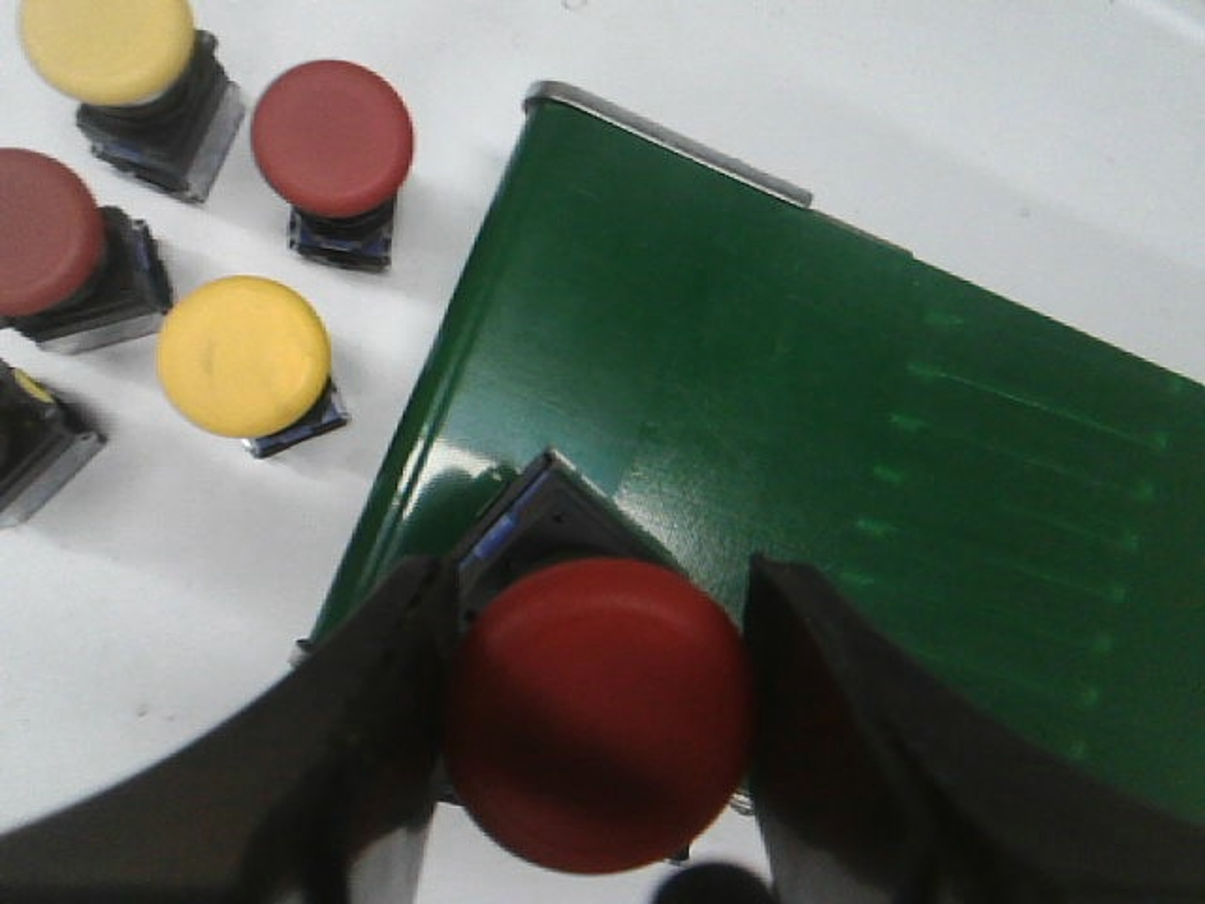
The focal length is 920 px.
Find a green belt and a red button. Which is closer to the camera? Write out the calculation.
Green belt: at (810, 434), depth ≈ 24.6 cm
Red button: at (599, 724), depth ≈ 10.9 cm
Depths: 10.9 < 24.6
Closer: red button
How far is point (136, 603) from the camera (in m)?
0.276
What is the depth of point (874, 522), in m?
0.247
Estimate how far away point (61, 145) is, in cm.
28.4
